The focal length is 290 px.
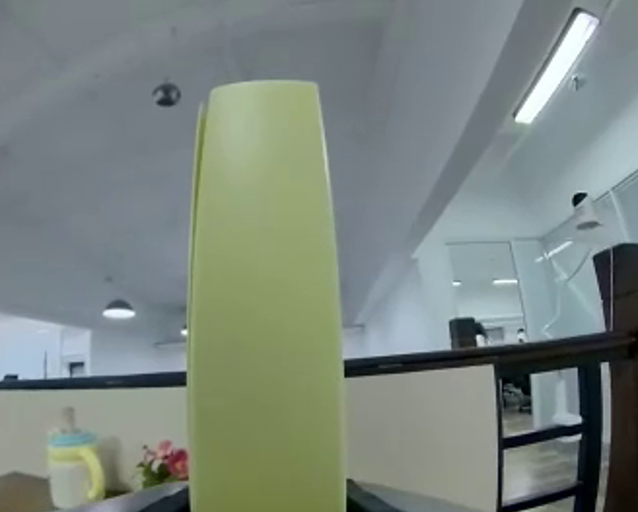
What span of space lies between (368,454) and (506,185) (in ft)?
12.552

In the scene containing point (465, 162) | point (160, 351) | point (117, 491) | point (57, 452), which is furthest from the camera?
point (160, 351)

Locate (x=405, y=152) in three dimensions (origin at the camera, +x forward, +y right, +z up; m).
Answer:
(2.553, 0.733, 0.886)

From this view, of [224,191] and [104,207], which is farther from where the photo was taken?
[104,207]

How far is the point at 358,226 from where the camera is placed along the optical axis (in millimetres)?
4597

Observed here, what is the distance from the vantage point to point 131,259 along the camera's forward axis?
14.094ft

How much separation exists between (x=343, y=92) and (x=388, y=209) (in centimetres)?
123.1

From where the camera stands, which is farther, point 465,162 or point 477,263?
point 477,263

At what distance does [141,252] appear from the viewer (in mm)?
4209

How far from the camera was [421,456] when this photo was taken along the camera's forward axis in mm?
476

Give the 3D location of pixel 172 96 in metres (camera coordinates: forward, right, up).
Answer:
(1.830, -0.936, 1.135)

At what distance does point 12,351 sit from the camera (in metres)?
3.262

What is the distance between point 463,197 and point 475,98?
2129 mm

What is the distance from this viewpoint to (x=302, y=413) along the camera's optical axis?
7.3 cm

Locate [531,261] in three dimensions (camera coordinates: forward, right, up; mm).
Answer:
(3104, 2415, 53)

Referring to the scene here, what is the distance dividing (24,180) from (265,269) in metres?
4.162

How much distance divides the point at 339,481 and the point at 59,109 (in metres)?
3.416

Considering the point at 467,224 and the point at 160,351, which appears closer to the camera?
the point at 467,224

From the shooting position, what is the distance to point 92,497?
1.084 feet

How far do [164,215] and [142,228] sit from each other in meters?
0.463

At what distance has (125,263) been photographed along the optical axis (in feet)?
14.266

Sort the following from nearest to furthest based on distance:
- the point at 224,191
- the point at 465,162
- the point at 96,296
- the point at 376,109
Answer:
1. the point at 224,191
2. the point at 465,162
3. the point at 376,109
4. the point at 96,296

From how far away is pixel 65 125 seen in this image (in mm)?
2231
